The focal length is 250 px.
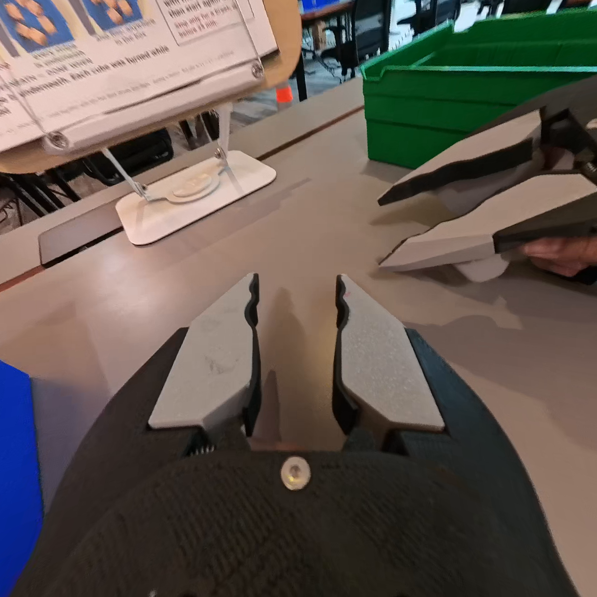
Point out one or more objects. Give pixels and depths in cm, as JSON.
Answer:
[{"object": "instruction sheet", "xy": [129, 64], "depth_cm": 21.4}, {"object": "green bin", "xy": [452, 97], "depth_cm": 24.3}, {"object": "grey table", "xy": [307, 226], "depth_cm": 28.9}, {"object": "white stand", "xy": [197, 193], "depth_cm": 36.7}]

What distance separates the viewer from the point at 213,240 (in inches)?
11.91

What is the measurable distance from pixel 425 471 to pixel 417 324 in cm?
15.6

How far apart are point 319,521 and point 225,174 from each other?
1.462 ft

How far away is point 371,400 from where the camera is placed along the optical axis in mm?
68

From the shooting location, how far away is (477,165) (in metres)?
0.164

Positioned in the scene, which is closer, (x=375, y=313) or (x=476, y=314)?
(x=375, y=313)

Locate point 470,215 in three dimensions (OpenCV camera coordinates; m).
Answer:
(0.096, -0.047, 0.140)

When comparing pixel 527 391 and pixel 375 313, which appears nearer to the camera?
pixel 375 313

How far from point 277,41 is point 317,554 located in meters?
0.383

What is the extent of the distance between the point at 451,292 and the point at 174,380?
0.209 m

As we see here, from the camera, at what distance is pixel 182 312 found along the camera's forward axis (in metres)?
0.239

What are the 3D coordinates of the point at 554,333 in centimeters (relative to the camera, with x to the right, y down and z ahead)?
(17.4, 2.4, 17.0)

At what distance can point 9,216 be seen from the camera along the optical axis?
7.579ft

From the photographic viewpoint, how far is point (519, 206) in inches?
4.97

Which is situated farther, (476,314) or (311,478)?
(476,314)

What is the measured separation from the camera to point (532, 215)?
0.121m

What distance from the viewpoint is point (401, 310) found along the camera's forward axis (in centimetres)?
20.1
